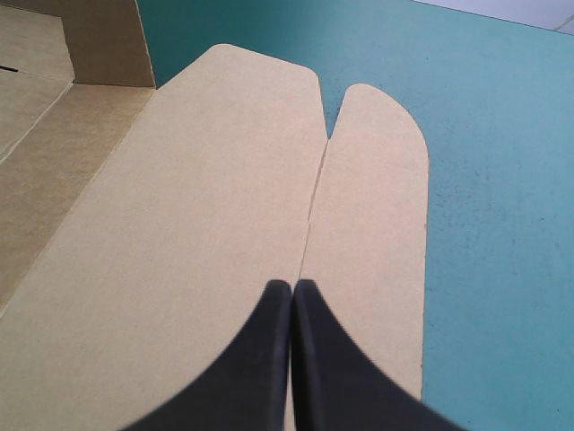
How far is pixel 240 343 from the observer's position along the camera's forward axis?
86mm

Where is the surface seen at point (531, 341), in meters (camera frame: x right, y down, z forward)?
(0.181, 0.109, 0.330)

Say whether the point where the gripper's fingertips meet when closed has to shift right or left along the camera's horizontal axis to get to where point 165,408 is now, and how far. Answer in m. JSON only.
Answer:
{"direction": "left", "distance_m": 0.019}

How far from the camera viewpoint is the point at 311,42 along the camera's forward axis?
21.91 inches

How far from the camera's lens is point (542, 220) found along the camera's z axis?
15.95 inches

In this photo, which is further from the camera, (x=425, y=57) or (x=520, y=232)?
(x=425, y=57)

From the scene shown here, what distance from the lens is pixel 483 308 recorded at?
344 millimetres

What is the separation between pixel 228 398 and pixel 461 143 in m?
0.446

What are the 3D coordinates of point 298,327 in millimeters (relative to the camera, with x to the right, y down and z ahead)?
(3, 28, 95)

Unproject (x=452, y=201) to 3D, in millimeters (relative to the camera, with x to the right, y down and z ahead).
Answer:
(153, 6, 410)

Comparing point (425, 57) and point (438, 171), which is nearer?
point (438, 171)

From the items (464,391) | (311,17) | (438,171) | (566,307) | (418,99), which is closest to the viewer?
(464,391)

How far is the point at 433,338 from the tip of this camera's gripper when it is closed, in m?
0.240

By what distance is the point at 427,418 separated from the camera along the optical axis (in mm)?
62

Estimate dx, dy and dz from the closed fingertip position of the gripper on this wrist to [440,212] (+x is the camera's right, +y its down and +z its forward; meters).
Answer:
(0.138, -0.016, 0.278)

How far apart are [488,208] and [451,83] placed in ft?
0.611

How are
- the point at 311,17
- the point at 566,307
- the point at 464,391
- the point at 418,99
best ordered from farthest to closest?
the point at 311,17 → the point at 418,99 → the point at 566,307 → the point at 464,391

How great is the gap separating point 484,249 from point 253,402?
1.177 ft

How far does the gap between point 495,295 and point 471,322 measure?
35 mm

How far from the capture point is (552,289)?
360 mm

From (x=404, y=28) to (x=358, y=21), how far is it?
0.062 m

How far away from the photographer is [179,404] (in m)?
0.065

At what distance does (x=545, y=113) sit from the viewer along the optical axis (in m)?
0.506

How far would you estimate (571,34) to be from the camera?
62.7 cm

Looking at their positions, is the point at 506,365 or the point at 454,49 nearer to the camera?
the point at 506,365

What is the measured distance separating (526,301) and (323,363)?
0.332 metres

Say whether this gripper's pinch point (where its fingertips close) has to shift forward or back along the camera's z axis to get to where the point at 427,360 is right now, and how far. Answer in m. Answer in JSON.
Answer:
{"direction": "forward", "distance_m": 0.192}
